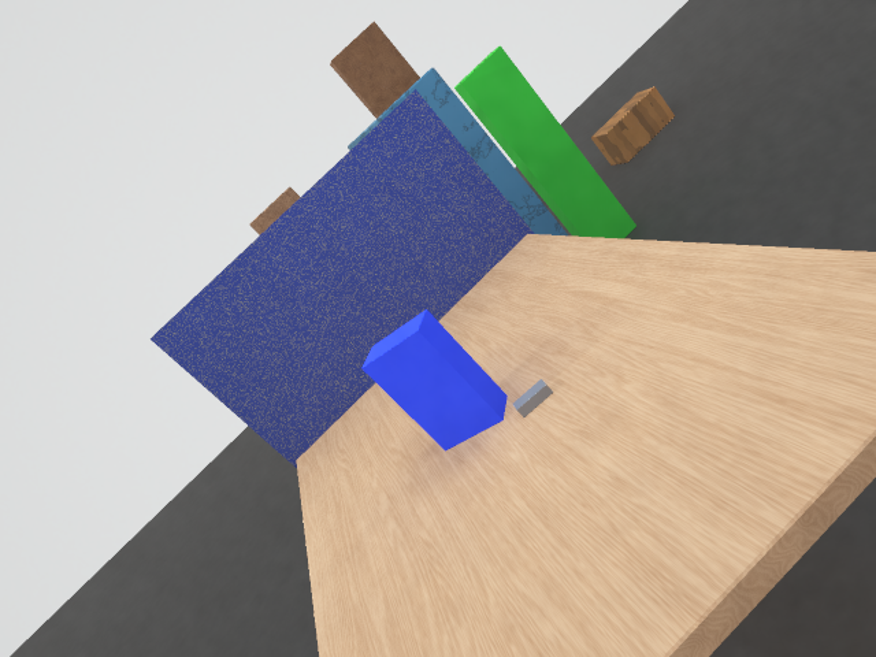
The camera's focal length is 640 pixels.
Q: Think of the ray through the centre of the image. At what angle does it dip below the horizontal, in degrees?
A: approximately 17°
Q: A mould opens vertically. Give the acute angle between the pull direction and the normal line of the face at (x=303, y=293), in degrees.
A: approximately 90°
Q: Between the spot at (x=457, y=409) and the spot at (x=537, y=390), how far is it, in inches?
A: approximately 4.4 inches
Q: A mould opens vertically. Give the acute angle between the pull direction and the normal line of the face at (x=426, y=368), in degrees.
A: approximately 90°
